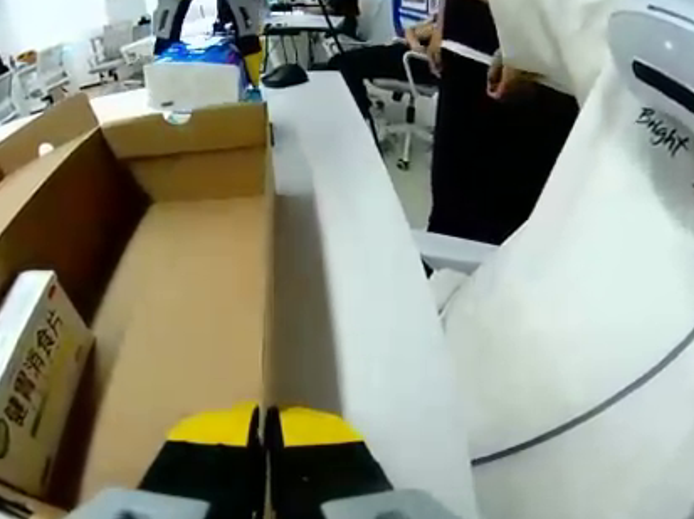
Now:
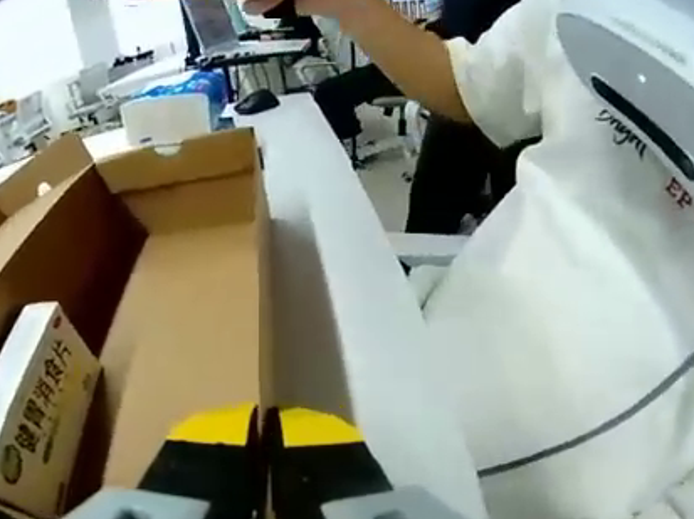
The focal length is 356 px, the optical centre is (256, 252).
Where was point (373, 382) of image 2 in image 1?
[380, 383]
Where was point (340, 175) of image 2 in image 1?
[360, 158]
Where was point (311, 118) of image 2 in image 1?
[339, 97]
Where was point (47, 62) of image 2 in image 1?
[72, 16]
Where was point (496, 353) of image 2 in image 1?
[505, 369]
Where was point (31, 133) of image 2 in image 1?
[48, 86]
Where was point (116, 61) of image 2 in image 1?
[142, 19]
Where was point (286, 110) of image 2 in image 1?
[314, 86]
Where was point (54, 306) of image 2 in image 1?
[49, 275]
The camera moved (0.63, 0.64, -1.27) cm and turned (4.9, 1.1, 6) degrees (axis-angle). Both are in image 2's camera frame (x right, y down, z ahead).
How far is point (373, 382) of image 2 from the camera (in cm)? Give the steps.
In image 1: (380, 383)
Lens distortion: too large to triangulate
Depth ≈ 19.3 cm
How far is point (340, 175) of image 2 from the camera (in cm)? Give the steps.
In image 1: (360, 158)
Lens distortion: small
With the camera's turn undone = (360, 158) rotated by (-4.9, -1.1, -6) degrees = (342, 181)
Shift in y = 181 − 175 = 6 px, too small to triangulate
Depth ≈ 40.4 cm
